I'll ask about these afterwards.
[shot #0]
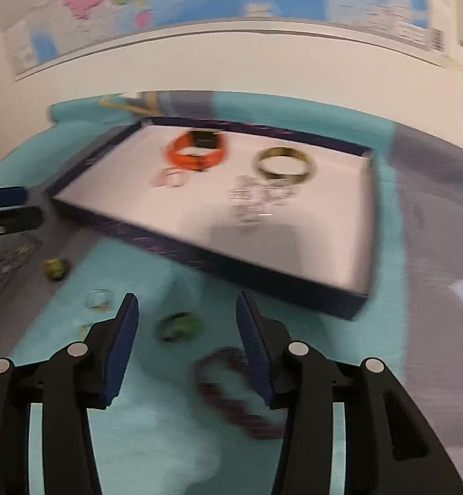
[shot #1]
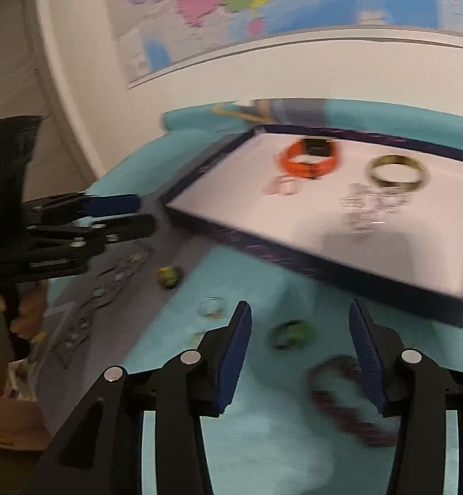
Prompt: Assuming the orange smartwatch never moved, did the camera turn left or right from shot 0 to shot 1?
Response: left

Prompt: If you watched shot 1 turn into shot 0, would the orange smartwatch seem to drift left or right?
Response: left

